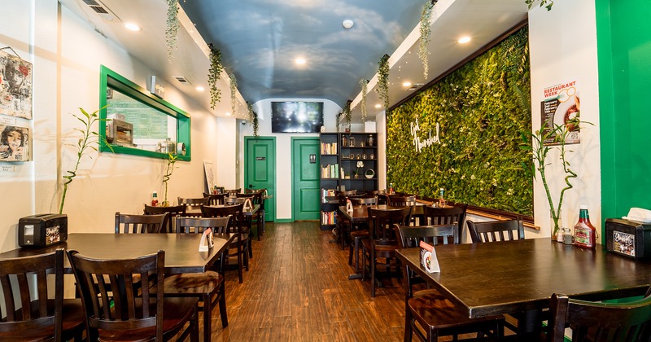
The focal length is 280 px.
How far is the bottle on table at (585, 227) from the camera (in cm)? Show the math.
Opposite edges: (585, 205), (585, 248)
Physical size ≈ 29.5 cm
Size in pixels = 248 − 205 = 43 px
Distance from the camera = focal length × physical size ÷ size in pixels = 280 × 29.5 ÷ 43 = 192.1 cm
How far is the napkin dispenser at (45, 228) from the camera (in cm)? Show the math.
Opposite edges: (17, 230), (67, 230)
Physical size ≈ 35.6 cm
Size in pixels = 67 − 17 = 50 px
Distance from the camera = focal length × physical size ÷ size in pixels = 280 × 35.6 ÷ 50 = 199.4 cm
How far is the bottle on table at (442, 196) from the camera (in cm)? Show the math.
Opposite edges: (442, 187), (442, 207)
Physical size ≈ 28.3 cm
Size in pixels = 207 − 187 = 20 px
Distance from the camera = focal length × physical size ÷ size in pixels = 280 × 28.3 ÷ 20 = 396.2 cm
